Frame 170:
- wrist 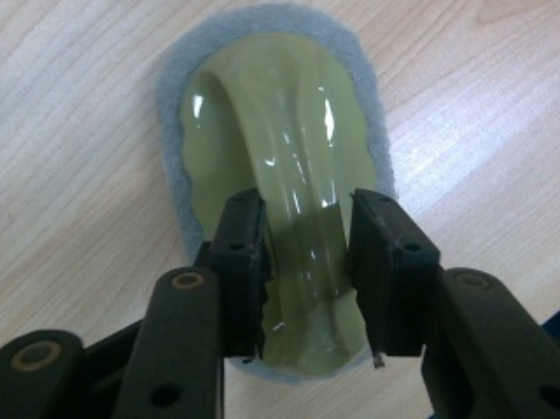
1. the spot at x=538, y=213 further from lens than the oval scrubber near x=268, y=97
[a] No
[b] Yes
[b]
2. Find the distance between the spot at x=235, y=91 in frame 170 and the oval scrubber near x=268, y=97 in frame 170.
9 mm
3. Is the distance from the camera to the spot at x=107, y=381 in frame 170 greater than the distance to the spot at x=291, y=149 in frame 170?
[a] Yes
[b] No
[b]
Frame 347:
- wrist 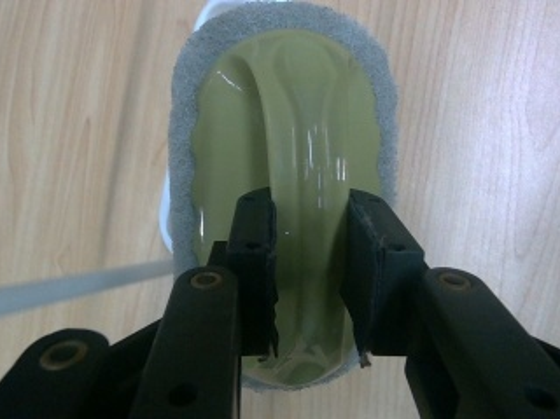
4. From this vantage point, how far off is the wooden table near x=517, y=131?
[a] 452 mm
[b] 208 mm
[b]
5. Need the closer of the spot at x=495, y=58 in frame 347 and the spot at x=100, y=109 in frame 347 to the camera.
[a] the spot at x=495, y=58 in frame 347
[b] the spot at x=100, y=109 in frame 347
[a]
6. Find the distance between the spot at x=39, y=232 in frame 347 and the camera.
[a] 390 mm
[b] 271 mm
[b]
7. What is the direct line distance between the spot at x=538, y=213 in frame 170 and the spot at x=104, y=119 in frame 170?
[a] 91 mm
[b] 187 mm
[b]
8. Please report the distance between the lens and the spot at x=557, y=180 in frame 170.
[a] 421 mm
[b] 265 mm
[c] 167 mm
[c]
